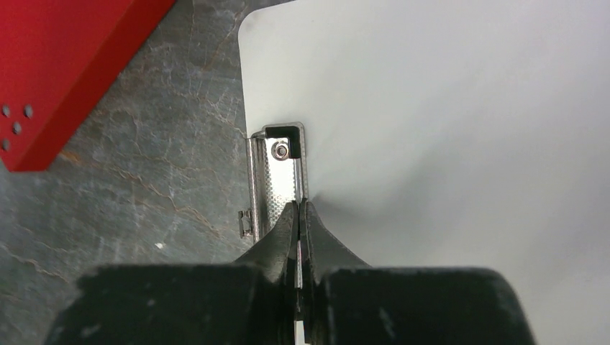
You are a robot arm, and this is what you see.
| camera depth of the white clipboard at [447, 143] | 13.5 centimeters |
| distance from camera to point [354, 130] | 14.7 centimeters |
| estimated depth of point [401, 218] | 14.2 centimeters |
